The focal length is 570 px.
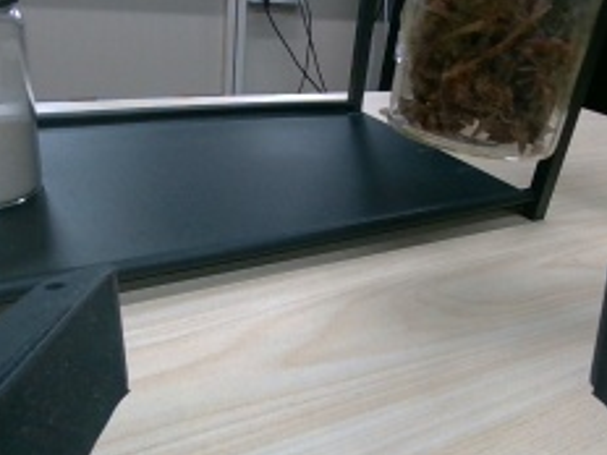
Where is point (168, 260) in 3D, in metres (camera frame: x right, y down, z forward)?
(-0.054, 0.013, 0.231)

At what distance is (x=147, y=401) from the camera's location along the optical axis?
0.581ft

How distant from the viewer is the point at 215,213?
28.3cm

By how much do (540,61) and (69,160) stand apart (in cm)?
25.2

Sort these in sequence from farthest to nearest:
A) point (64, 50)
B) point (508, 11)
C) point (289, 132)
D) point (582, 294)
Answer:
1. point (64, 50)
2. point (289, 132)
3. point (582, 294)
4. point (508, 11)

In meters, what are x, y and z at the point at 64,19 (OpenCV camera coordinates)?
(-0.599, -0.520, 1.446)

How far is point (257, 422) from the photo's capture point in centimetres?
17.3

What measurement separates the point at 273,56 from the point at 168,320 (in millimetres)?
1607

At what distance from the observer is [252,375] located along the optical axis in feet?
0.631

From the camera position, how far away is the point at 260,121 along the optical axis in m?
0.426

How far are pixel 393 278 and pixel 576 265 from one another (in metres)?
0.104

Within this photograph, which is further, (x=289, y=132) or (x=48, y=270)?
(x=289, y=132)

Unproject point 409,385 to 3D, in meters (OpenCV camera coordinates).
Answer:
(0.037, 0.055, 0.195)

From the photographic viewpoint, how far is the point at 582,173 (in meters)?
0.425

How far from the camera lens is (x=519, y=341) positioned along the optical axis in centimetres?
22.4

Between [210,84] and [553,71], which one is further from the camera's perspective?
[210,84]

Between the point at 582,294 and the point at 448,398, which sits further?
the point at 582,294

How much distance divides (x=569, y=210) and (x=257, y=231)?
0.687 ft

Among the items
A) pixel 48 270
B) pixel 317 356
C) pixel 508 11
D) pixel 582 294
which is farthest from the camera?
pixel 582 294

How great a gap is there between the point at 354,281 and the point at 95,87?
1.489 meters

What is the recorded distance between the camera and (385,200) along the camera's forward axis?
0.320 m

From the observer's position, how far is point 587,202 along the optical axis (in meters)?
0.374

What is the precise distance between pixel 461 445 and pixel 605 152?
1.318ft
